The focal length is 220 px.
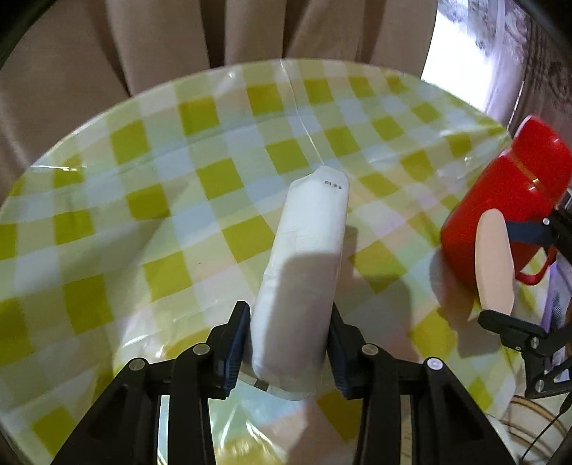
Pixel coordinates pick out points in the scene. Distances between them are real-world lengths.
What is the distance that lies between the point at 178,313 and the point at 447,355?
29.2cm

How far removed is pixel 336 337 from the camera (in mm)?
81

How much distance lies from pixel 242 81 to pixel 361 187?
26.2 cm

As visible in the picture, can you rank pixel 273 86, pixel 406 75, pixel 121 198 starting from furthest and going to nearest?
pixel 406 75 > pixel 273 86 > pixel 121 198

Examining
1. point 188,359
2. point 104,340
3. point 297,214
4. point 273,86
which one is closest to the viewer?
point 188,359

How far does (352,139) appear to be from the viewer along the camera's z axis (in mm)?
386

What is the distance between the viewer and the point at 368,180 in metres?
0.342

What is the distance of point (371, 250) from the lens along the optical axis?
0.255 m

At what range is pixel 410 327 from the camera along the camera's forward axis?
192mm

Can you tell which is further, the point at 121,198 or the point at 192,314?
the point at 121,198

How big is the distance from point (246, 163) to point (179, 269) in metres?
0.187

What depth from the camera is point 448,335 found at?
18.1cm

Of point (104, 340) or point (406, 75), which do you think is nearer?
point (104, 340)

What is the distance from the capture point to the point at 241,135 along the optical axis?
0.333 m

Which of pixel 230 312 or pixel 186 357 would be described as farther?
pixel 230 312

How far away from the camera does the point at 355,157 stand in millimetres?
377

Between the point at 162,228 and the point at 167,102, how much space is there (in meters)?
0.195

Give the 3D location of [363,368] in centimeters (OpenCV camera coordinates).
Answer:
(2.7, 4.7, 6.5)

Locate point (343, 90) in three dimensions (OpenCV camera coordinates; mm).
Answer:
(118, -294, 386)

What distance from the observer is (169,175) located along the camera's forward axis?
29.3 cm

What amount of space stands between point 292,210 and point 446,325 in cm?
22.1

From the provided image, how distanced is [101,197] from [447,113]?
0.638 metres

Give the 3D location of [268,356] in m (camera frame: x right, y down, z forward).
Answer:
(-0.007, 0.048, 0.077)
